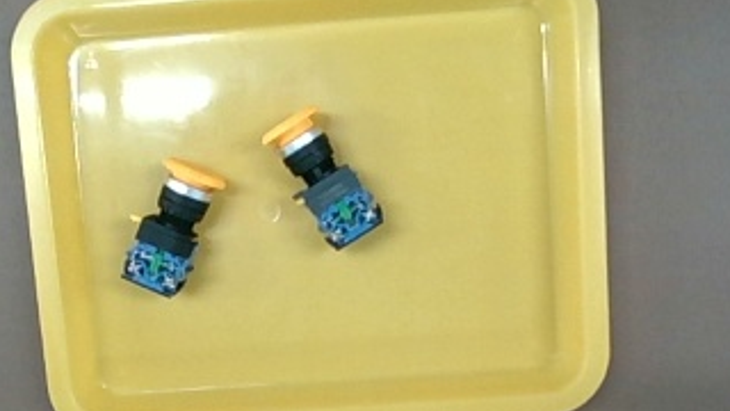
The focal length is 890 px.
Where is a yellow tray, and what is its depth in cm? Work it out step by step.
Pixel: (450, 74)
Edge pixels: (30, 218), (601, 180)
Size in the image = sqrt((601 - 30)**2 + (218 - 180)**2) = 572 px
Actual size ~ 33.5 cm
Distance from the camera = focal length * actual size / size in the image = 890 * 33.5 / 572 = 52.1 cm
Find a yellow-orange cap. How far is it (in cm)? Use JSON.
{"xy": [299, 122], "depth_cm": 49.9}
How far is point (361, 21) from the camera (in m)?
0.524
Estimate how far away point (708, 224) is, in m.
0.534
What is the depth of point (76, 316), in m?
0.539
